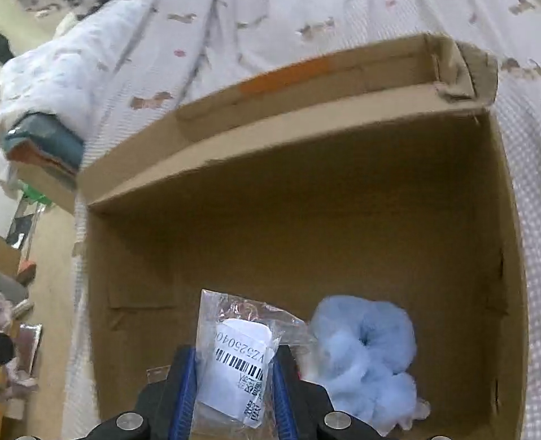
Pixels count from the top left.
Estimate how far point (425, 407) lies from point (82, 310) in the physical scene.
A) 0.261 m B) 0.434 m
B
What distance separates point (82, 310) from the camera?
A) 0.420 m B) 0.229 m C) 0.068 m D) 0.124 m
A
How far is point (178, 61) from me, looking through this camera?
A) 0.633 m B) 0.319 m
A
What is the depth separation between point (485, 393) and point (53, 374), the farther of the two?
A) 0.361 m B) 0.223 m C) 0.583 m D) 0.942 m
D
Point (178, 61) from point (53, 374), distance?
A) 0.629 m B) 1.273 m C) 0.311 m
B
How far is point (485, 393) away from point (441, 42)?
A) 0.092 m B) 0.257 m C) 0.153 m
B
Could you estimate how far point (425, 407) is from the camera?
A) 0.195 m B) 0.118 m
A
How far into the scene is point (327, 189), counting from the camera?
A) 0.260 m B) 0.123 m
A
